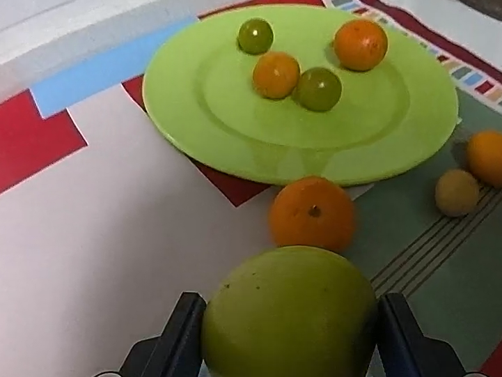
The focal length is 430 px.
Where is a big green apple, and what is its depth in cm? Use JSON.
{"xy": [289, 335], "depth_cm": 9.0}
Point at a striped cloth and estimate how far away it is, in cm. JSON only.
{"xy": [18, 250], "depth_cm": 20.2}
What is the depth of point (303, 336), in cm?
9.1
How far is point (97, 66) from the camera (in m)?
0.303
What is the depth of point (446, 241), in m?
0.223
